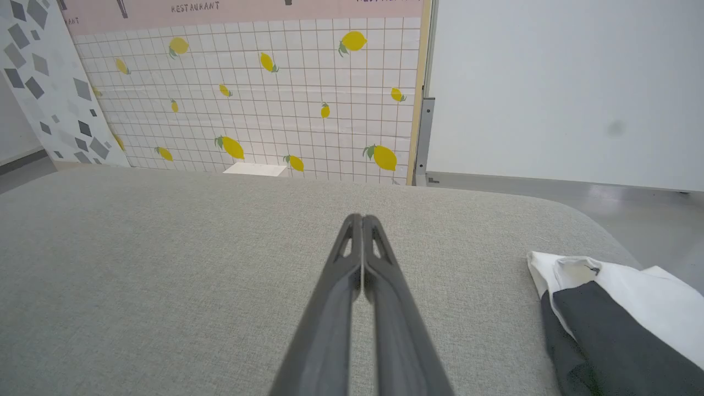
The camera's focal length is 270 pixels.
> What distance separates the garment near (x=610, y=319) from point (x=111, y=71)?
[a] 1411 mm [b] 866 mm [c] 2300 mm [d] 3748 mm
[a]
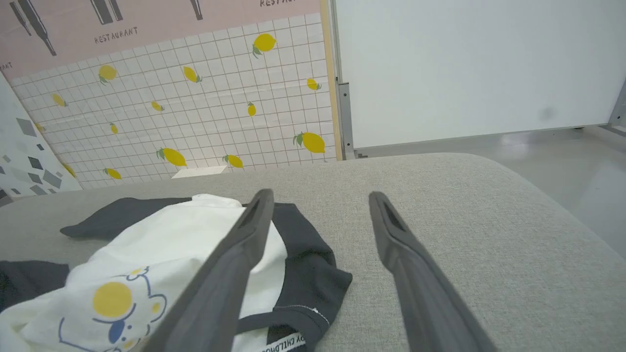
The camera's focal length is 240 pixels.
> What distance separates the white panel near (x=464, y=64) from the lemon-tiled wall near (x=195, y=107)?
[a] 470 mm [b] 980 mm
[b]
